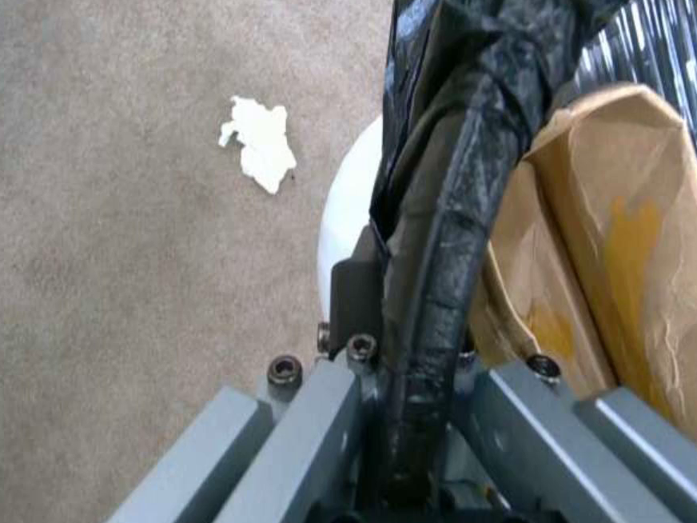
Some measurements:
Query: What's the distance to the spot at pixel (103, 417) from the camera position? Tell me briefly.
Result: Seen from the camera, the spot at pixel (103, 417) lies at a depth of 402 mm.
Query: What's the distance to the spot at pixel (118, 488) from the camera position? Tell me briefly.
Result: Seen from the camera, the spot at pixel (118, 488) lies at a depth of 396 mm.
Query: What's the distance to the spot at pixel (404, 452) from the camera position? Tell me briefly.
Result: Seen from the camera, the spot at pixel (404, 452) lies at a depth of 77 mm.
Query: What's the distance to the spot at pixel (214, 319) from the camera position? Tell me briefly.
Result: Seen from the camera, the spot at pixel (214, 319) lies at a depth of 476 mm.
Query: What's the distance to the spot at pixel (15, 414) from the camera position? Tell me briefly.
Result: Seen from the camera, the spot at pixel (15, 414) lies at a depth of 369 mm.
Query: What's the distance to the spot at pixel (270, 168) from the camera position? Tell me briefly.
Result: Seen from the camera, the spot at pixel (270, 168) lies at a depth of 541 mm.
